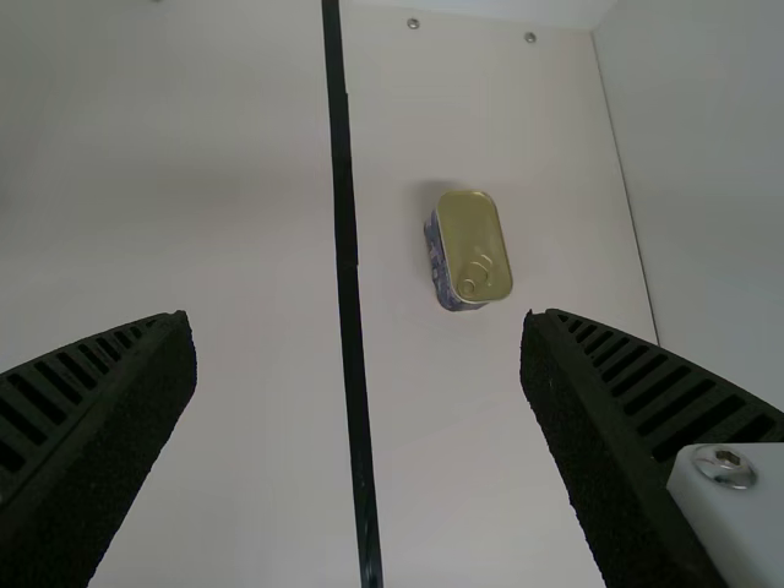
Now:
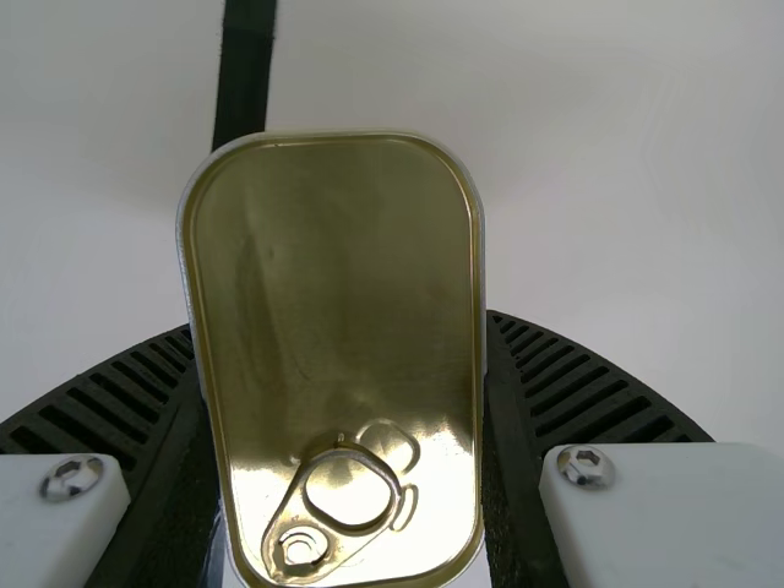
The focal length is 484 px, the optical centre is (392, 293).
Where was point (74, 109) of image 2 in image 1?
[280, 192]
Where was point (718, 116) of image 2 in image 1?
[532, 166]
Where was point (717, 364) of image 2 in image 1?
[569, 264]
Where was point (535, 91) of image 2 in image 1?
[456, 165]
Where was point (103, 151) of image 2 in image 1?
[293, 206]
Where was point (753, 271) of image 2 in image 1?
[570, 223]
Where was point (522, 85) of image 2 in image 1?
[450, 164]
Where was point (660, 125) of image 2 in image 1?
[510, 171]
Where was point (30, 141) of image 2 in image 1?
[264, 206]
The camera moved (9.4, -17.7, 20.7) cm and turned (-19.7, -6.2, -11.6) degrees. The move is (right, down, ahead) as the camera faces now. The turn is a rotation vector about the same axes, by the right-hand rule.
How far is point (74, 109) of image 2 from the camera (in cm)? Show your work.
Match in image 1: (280, 192)
Lens distortion: small
Corrected for the turn = (280, 192) rotated by (19.7, 6.2, 11.6) degrees = (365, -18)
Shift in x = 365 - 74 = 291 px
Pixels from centre = 365 - 392 = -27 px
Depth = (focal length × move right - pixels from centre × move ahead) / shift = (484 × 9.4 - (-27) × 20.7) / 291 = (4549.6 - (-558.9)) / 291 = 5108.5 / 291 = 17.6 cm
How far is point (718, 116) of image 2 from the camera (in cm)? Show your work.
Match in image 1: (532, 166)
Lens distortion: small
Corrected for the turn = (532, 166) rotated by (19.7, 6.2, 11.6) degrees = (667, -2)
Shift in y = -2 - 116 = -118 px
Pixels from centre = -2 - 293 = -295 px
Depth = (focal length × move down - pixels from centre × move ahead) / shift = (484 × (-17.7) - (-295) × 20.7) / (-118) = (-8566.8 - (-6106.5)) / (-118) = -2460.3 / (-118) = 20.9 cm
